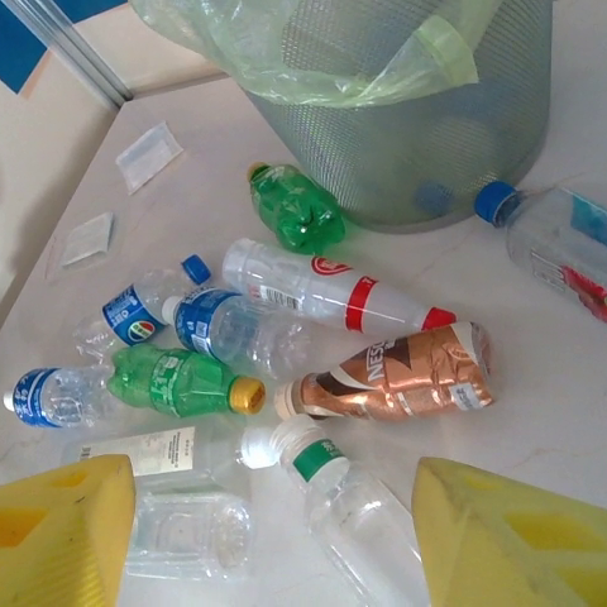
Scanning the image like a line of Arabic text, which would you come to first, the blue-capped bottle at (130, 319) or the yellow cap at (248, 392)?
(A) the blue-capped bottle (B) the yellow cap
B
Which direction, left or right, would you tug the blue-capped bottle at (130, 319) to get it farther from the middle of the image?
(A) right (B) left
B
